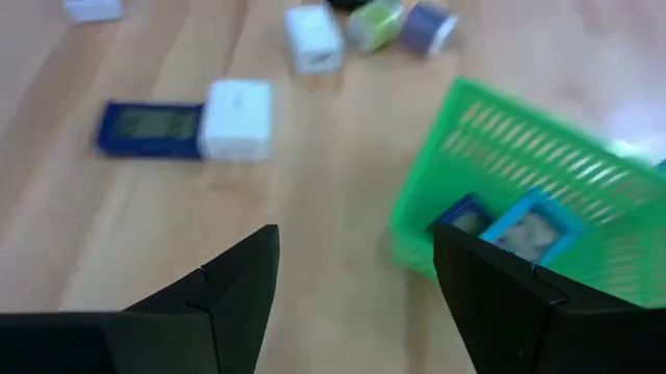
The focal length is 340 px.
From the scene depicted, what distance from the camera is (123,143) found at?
204 mm

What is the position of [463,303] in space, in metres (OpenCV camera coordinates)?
(0.034, 0.031, 0.087)

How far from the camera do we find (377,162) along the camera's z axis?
0.233 meters

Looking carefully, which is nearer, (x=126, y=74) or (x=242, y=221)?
(x=242, y=221)

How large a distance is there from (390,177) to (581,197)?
0.120 metres

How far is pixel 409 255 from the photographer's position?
175 mm

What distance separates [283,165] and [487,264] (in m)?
0.164

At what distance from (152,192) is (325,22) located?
0.567 ft

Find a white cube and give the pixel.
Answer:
(238, 118)

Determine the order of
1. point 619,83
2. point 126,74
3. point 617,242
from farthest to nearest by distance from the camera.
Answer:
point 619,83
point 126,74
point 617,242

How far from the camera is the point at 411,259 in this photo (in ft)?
0.590

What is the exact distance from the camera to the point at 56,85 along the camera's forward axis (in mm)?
229

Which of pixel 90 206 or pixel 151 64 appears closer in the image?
pixel 90 206

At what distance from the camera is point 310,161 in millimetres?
227

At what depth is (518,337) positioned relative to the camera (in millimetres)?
66

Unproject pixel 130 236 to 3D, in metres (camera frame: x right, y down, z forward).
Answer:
(-0.113, 0.030, 0.189)

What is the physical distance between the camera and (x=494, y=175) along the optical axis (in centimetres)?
22.9

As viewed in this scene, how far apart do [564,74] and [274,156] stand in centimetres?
27.1
